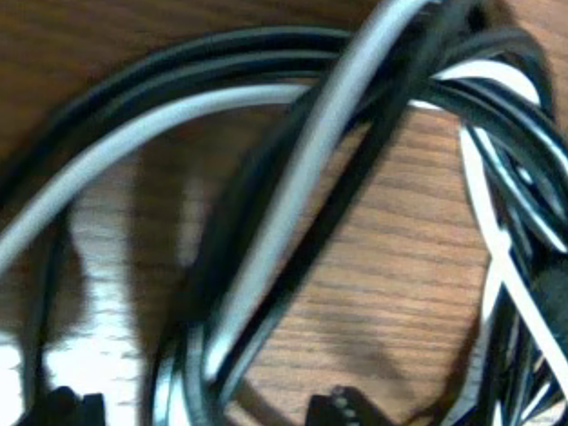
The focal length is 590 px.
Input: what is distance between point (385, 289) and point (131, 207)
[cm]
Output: Estimated: 6.0 cm.
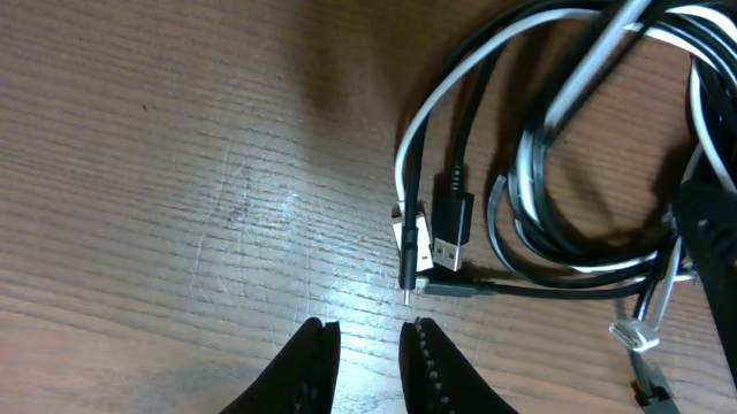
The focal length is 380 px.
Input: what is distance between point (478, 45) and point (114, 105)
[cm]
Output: Estimated: 13.4 cm.
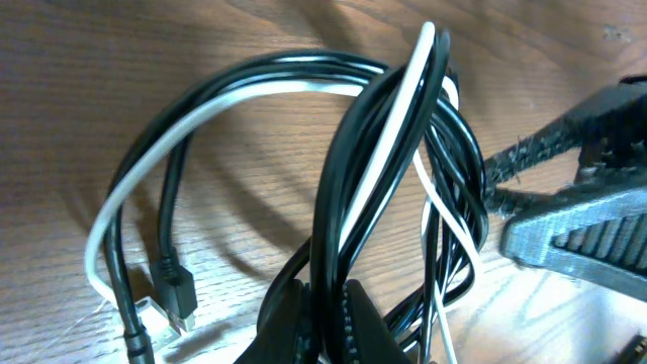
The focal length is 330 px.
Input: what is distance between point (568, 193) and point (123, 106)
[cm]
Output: Estimated: 15.5 cm.
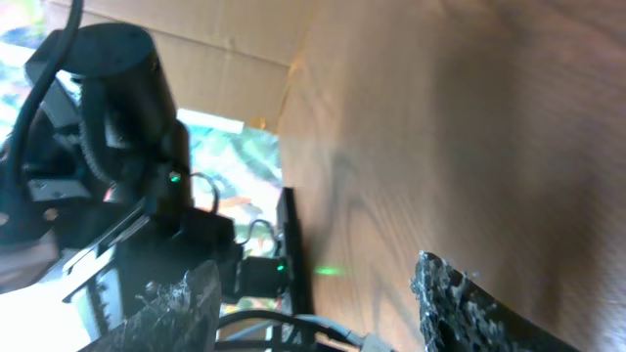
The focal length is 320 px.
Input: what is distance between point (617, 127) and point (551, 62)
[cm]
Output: Estimated: 5.2 cm.
